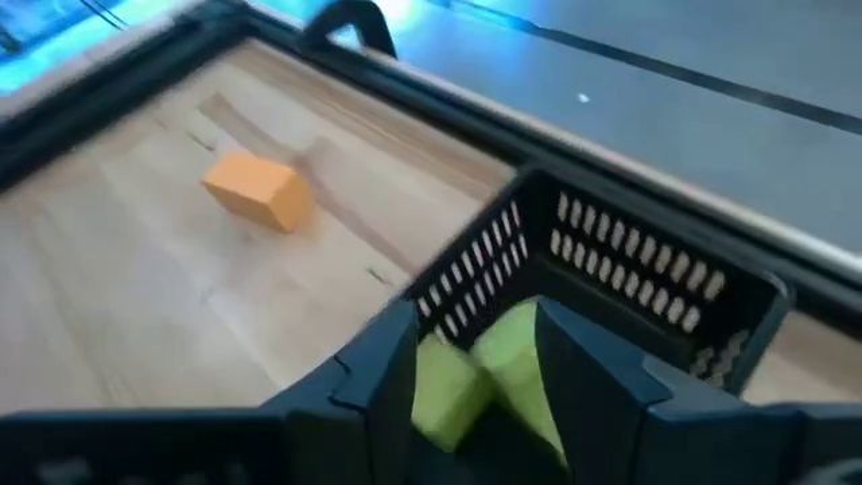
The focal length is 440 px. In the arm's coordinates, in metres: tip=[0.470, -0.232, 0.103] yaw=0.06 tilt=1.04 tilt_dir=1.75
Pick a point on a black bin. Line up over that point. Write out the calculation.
Black bin: at (573, 241)
Spot straight below the gripper: (510, 429)
Offset right in the picture: about 0.040 m
Offset up in the picture: about 0.080 m
Picture right, in the arm's axes = (cos(yaw), sin(yaw)) = (cos(0.06), sin(0.06)) = (0.998, 0.060)
Picture up, in the arm's axes = (-sin(yaw), cos(yaw)) = (-0.060, 0.998)
Move = offset right * picture right + offset up * picture up = 0.040 * (0.998, 0.060) + 0.080 * (-0.060, 0.998) = (0.035, 0.082) m
Target = tip + move = (0.470, -0.232) + (0.035, 0.082) = (0.505, -0.150) m
Distance to move = sqrt(0.035^2 + 0.082^2) = 0.089 m
Already lined up (within 0.02 m)? 0.089 >= 0.02, so no
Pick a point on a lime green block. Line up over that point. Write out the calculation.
Lime green block: at (453, 384)
Spot straight below the gripper: (510, 429)
Offset right in the picture: about -0.019 m
Offset up in the picture: about 0.011 m
Picture right, in the arm's axes = (cos(yaw), sin(yaw)) = (cos(0.06), sin(0.06)) = (0.998, 0.060)
Picture up, in the arm's axes = (-sin(yaw), cos(yaw)) = (-0.060, 0.998)
Move = offset right * picture right + offset up * picture up = -0.019 * (0.998, 0.060) + 0.011 * (-0.060, 0.998) = (-0.020, 0.010) m
Target = tip + move = (0.470, -0.232) + (-0.020, 0.010) = (0.450, -0.222) m
Distance to move = sqrt((-0.020)^2 + 0.010^2) = 0.022 m
Already lined up (within 0.02 m)? 0.022 >= 0.02, so no
